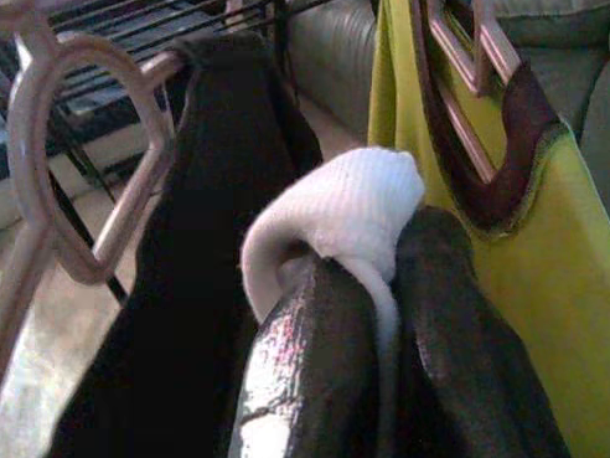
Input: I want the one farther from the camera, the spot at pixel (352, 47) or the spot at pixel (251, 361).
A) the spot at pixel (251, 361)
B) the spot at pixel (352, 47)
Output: B) the spot at pixel (352, 47)
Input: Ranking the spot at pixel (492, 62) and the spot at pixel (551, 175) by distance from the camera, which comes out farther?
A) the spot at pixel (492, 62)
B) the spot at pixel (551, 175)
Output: A) the spot at pixel (492, 62)
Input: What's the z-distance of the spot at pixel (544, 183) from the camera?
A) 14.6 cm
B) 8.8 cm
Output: A) 14.6 cm
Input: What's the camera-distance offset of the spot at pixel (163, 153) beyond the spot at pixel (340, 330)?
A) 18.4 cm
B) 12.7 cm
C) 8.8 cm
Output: B) 12.7 cm
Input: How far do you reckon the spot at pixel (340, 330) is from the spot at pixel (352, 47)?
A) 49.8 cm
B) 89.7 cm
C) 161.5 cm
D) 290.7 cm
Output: B) 89.7 cm
